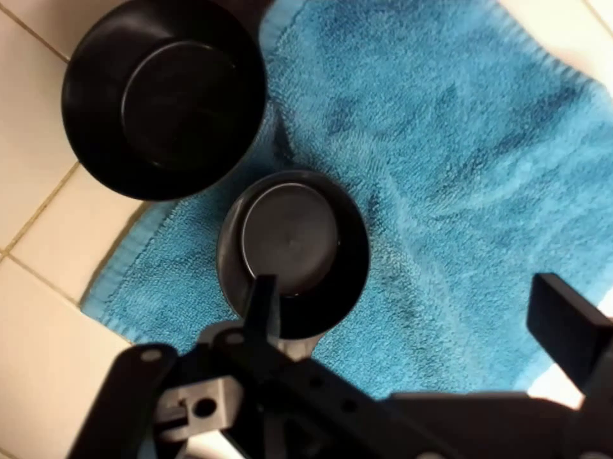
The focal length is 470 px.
What's the distance from my viewpoint to the larger pot located at column 180, row 101?
Answer:
Approximately 255 millimetres
What's the z-distance of the smaller pot located at column 288, row 236 from the camera?
Answer:
Approximately 278 millimetres
For this image, determine the depth of the surface at column 439, row 304.
Answer:
Approximately 280 millimetres
the camera and the surface at column 60, row 178 less than 550 millimetres apart?
Answer:
Yes
How far is the surface at column 587, row 149 from where the picture was taken?
Answer:
Approximately 279 millimetres
Does the camera see the surface at column 225, row 338 at a greater distance than the surface at column 442, row 428?
Answer:
Yes
the camera and the surface at column 440, row 187 more than 500 millimetres apart?
Answer:
No
